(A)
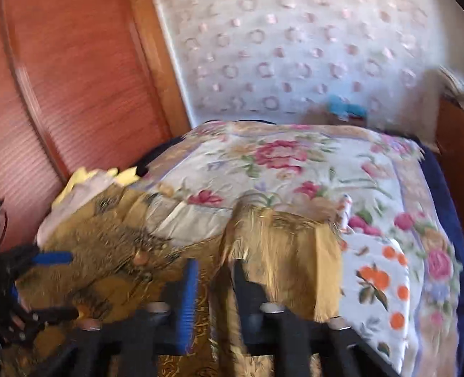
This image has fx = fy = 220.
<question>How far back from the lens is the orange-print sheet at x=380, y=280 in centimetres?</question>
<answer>Estimated at 18.7 centimeters.</answer>
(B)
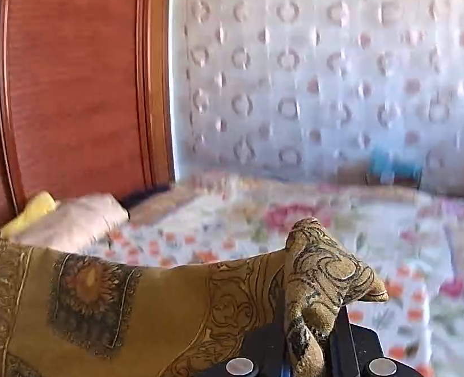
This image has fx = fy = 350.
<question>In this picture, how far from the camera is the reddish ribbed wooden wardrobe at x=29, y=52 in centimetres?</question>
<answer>It's 97.5 centimeters away.</answer>
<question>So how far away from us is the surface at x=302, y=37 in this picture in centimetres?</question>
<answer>202.8 centimeters, roughly.</answer>
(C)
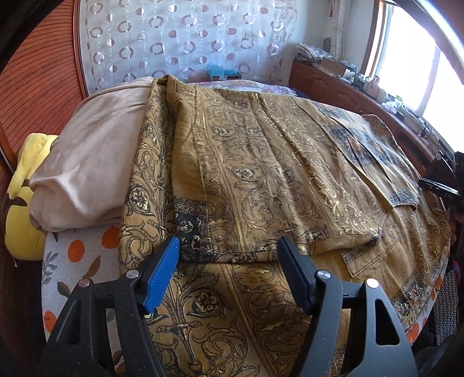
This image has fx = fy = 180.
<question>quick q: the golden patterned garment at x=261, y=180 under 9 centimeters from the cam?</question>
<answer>no</answer>
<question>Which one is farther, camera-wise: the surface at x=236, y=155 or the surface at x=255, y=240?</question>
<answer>It would be the surface at x=236, y=155.</answer>
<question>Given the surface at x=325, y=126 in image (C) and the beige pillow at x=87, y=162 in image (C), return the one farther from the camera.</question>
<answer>The surface at x=325, y=126 in image (C) is deeper.</answer>
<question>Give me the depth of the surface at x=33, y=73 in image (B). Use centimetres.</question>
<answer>Maybe 101.2 centimeters.</answer>
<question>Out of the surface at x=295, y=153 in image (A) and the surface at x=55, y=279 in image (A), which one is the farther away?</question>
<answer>The surface at x=295, y=153 in image (A) is the more distant one.</answer>
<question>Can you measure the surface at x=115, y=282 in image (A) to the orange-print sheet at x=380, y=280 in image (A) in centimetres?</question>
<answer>Estimated: 31.4 centimeters.</answer>
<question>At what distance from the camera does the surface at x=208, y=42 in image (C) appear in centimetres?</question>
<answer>Depth: 132.3 centimeters.</answer>
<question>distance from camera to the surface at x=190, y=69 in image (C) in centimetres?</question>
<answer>Approximately 151.1 centimeters.</answer>
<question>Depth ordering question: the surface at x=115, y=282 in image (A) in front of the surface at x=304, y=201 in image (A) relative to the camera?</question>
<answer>yes</answer>
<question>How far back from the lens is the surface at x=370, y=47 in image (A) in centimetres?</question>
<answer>118.2 centimeters or so.</answer>
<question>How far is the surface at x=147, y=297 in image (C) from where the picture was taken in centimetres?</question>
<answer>6.2 centimeters from the camera.</answer>
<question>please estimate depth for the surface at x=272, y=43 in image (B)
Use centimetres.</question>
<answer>212.0 centimeters.</answer>
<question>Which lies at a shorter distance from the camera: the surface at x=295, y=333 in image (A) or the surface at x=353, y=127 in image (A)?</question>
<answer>Pretty sure it's the surface at x=295, y=333 in image (A).</answer>
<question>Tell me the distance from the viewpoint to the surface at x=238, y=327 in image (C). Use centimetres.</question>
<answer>It's roughly 8.5 centimeters from the lens.</answer>
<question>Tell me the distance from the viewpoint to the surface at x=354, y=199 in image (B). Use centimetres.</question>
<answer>Approximately 135.3 centimeters.</answer>
